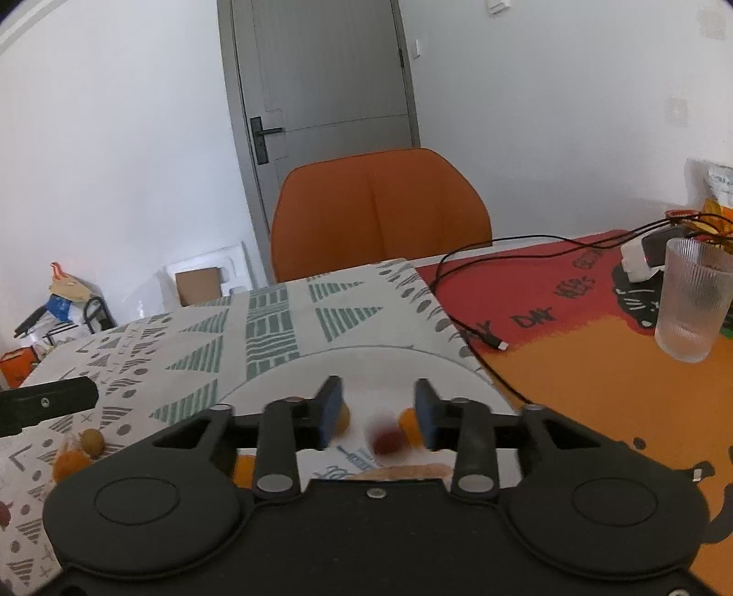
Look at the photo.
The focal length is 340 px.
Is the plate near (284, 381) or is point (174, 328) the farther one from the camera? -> point (174, 328)
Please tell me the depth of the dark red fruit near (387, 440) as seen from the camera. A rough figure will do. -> about 21 cm
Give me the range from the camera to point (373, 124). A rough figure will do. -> about 152 cm
